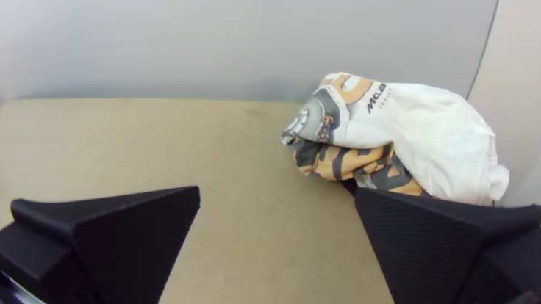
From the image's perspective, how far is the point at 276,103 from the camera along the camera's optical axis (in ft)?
1.644

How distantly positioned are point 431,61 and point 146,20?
655 millimetres

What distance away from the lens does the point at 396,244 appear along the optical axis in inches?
2.88

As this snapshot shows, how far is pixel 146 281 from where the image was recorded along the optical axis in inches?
2.60

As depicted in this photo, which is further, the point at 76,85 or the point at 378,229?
the point at 76,85

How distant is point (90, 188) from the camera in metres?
0.314

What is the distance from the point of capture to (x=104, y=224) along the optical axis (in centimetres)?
5.1

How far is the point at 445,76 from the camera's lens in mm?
518

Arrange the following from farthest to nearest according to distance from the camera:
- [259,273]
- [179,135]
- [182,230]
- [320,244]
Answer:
[179,135] → [320,244] → [259,273] → [182,230]

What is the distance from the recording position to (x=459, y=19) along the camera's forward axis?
1.350 ft

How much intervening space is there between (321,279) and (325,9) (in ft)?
1.492

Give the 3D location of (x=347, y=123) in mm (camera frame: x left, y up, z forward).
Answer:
(-89, 32, 281)

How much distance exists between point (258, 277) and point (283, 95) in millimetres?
403

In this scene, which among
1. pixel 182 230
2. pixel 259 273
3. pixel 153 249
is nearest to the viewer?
pixel 153 249

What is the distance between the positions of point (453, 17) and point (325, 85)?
420mm

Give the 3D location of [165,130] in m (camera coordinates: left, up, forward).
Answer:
(0.189, 0.036, 0.425)

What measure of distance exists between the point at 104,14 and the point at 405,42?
2.213ft

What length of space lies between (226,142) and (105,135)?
241 mm

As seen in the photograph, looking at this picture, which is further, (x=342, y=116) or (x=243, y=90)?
(x=243, y=90)

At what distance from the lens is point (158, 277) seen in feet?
0.237

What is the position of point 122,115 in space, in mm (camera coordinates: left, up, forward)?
(304, 68, 450)

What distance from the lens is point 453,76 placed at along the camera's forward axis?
51.7cm

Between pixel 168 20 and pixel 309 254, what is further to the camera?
pixel 168 20
